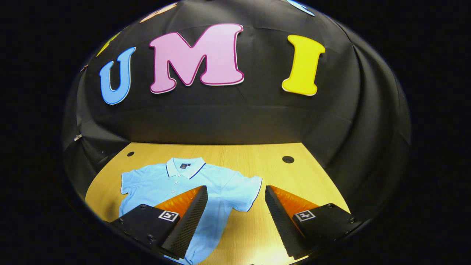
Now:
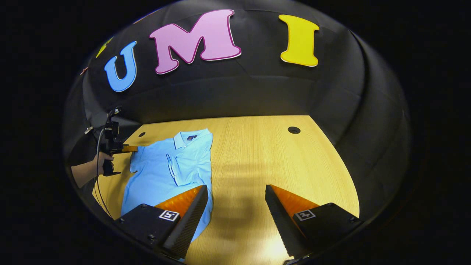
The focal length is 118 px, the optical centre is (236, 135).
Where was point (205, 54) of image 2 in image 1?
[206, 77]
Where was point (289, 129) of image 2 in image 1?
[283, 158]
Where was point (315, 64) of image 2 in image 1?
[314, 92]
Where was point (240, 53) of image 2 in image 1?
[242, 79]
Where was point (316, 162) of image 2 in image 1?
[312, 190]
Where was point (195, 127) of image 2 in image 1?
[187, 153]
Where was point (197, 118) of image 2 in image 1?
[190, 143]
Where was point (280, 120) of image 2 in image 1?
[274, 149]
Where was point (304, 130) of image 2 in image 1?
[298, 159]
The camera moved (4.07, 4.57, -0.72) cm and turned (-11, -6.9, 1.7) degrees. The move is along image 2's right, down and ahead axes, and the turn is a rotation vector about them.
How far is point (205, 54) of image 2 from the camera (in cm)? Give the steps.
Match in image 1: (206, 77)
Lens distortion: too large to triangulate
Depth by eye ≈ 32.9 cm
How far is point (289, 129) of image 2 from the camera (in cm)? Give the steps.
Match in image 1: (283, 158)
Lens distortion: too large to triangulate
Depth by eye ≈ 46.8 cm
